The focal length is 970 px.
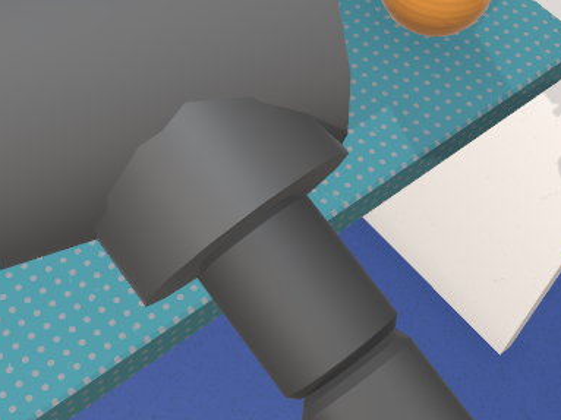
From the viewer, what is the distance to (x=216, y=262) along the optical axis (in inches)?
11.71

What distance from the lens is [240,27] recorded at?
10.97 inches

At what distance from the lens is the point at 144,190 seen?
0.281 meters

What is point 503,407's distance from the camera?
127.7 cm

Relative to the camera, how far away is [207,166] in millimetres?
277

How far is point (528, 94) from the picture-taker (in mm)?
604

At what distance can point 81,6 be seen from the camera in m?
0.267

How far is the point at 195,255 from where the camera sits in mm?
278

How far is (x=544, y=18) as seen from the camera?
0.618 metres
